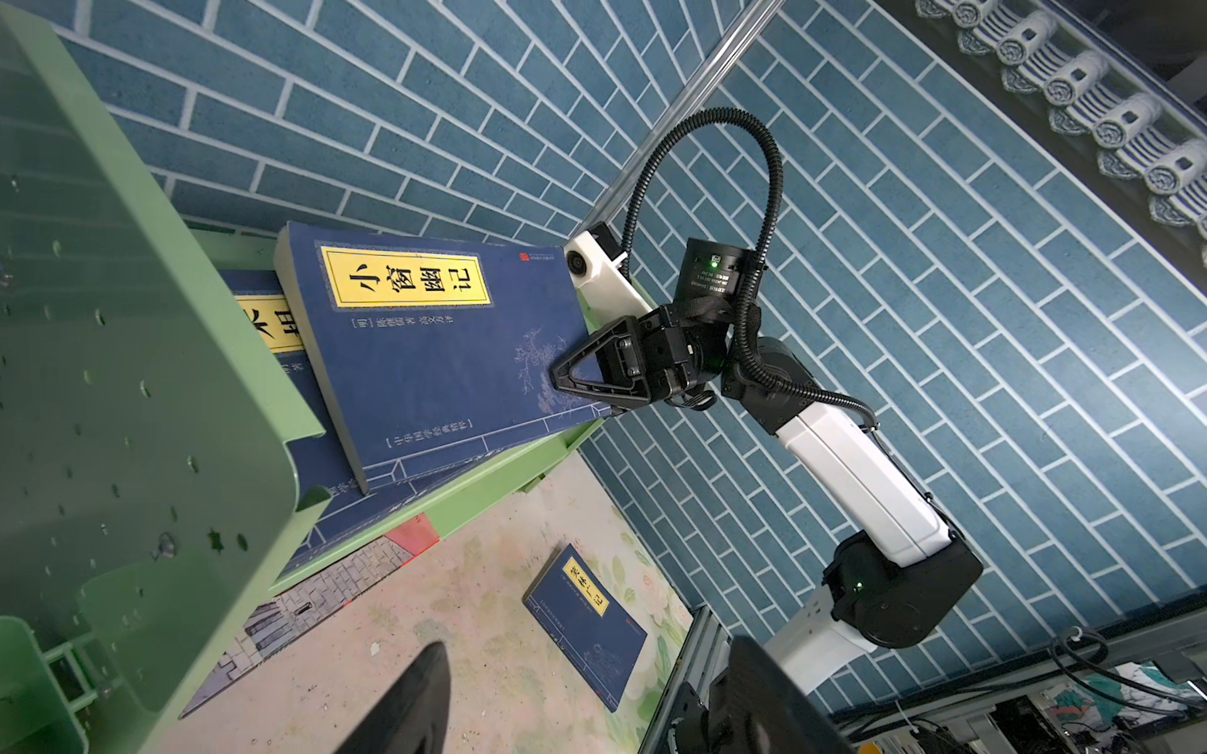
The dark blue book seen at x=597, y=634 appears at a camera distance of 62.6 centimeters.
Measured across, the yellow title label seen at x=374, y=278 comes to 3.0 centimeters.
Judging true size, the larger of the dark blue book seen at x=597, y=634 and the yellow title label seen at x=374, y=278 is the dark blue book.
